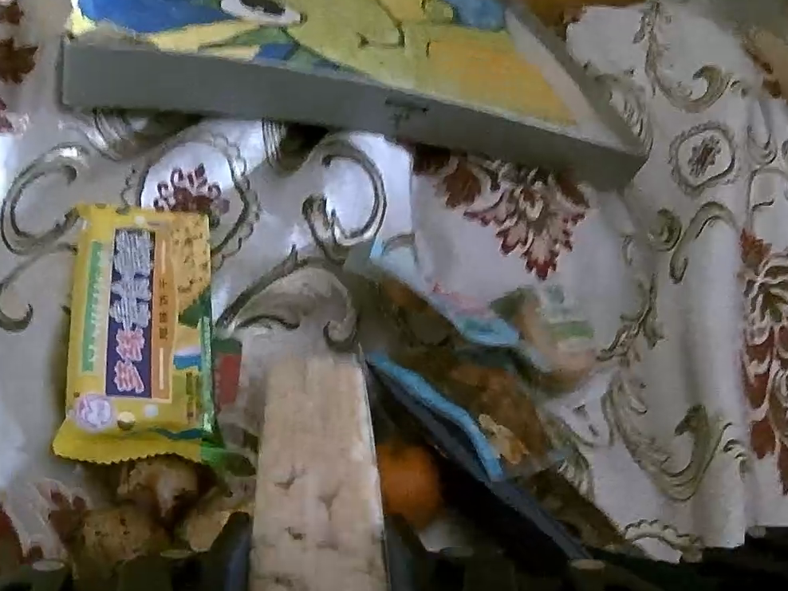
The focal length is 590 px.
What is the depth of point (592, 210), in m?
0.334
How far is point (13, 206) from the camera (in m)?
0.237
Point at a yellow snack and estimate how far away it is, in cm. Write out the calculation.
Pixel: (142, 380)
Opposite edges: (70, 331), (211, 344)
Span in pixels = √((211 − 70)² + (344 − 331)²) = 142 px
Physical span ≈ 5.1 cm
Distance from the camera = focal length × physical span ÷ span in pixels = 590 × 5.1 ÷ 142 = 21.2 cm
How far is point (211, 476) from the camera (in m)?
0.195
